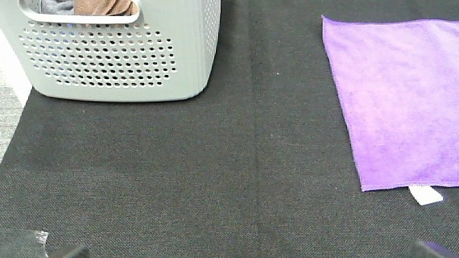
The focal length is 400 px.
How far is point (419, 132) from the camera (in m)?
0.458
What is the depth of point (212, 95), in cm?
49.4
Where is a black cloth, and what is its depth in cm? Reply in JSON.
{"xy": [217, 205], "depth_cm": 39.2}
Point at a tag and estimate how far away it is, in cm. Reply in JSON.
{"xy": [425, 195], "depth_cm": 40.4}
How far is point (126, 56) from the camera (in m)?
0.425
